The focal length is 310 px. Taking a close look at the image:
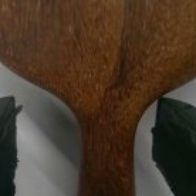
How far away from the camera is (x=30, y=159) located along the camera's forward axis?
0.120m

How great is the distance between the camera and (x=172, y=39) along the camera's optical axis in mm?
90

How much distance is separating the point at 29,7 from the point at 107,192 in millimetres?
60

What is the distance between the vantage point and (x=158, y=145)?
3.92 inches

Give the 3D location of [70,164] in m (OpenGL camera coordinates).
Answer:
(-0.011, -0.026, -0.122)

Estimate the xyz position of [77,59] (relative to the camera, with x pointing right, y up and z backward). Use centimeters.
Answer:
(-0.6, 1.1, -8.9)

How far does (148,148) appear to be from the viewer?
129 millimetres

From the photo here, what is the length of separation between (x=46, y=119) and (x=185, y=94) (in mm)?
57

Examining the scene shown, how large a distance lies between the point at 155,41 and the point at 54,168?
63mm

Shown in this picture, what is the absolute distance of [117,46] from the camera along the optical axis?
0.089 meters

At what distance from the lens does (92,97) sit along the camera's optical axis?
3.58 inches

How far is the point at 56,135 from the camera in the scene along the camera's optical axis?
0.399 ft

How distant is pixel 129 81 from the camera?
0.091m

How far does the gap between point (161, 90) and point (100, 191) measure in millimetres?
35

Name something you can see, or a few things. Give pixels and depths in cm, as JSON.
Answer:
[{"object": "handle", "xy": [107, 169], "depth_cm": 9.5}]
